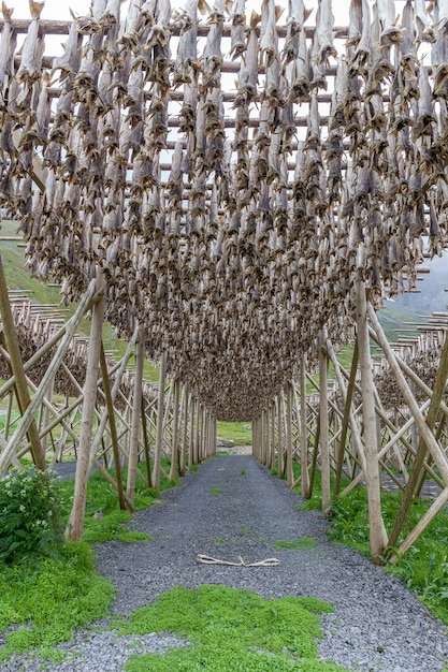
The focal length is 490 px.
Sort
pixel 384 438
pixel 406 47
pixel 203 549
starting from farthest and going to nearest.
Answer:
1. pixel 384 438
2. pixel 203 549
3. pixel 406 47

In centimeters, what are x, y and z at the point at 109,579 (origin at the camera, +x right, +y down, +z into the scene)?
(-152, 323, 650)

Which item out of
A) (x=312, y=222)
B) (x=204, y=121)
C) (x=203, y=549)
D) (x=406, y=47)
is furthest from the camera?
(x=203, y=549)

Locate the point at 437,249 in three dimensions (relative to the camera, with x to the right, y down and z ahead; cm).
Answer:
(309, -125, 707)

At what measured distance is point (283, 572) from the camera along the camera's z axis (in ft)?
23.4

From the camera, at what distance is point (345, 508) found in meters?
10.8

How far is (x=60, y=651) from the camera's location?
4.25m

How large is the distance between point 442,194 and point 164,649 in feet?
17.8

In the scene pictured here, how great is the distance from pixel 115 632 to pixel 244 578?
8.19 ft

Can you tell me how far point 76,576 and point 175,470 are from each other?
43.6ft

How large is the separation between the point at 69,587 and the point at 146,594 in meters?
1.04

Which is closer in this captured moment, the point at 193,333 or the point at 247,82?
the point at 247,82

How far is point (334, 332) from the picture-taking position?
1263cm

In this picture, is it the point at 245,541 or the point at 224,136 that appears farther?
the point at 245,541

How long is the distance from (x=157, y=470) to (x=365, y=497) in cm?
653

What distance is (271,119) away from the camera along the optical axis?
14.6ft

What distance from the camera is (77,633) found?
4695mm

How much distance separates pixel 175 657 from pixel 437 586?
11.5ft

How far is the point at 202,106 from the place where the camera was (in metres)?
4.22

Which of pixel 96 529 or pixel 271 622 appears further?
pixel 96 529

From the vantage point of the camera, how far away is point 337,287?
334 inches

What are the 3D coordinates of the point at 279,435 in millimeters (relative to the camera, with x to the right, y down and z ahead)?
(2451, 4360, 21500)

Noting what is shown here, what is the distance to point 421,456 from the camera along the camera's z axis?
6.64 meters
